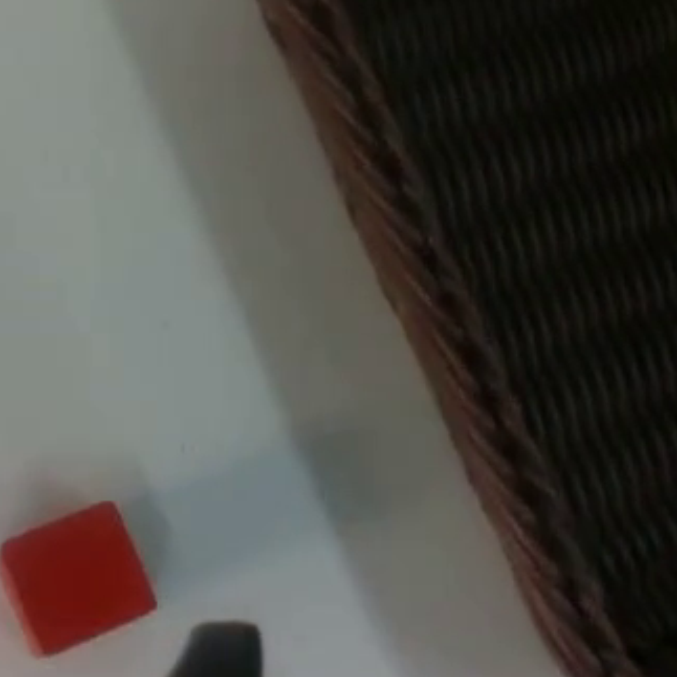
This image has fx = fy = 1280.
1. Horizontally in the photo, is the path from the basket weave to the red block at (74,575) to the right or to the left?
Left
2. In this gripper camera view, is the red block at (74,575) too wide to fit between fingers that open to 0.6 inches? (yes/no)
Yes
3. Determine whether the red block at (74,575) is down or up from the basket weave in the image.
Down
